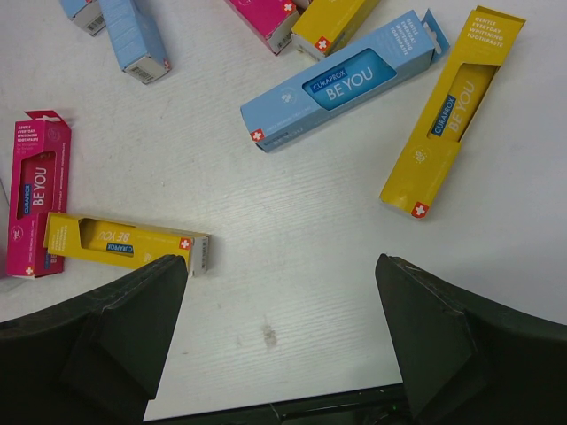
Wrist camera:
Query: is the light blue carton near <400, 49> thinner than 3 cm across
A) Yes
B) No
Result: B
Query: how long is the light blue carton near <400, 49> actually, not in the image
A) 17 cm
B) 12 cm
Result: A
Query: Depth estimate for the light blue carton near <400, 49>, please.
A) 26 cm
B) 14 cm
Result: A
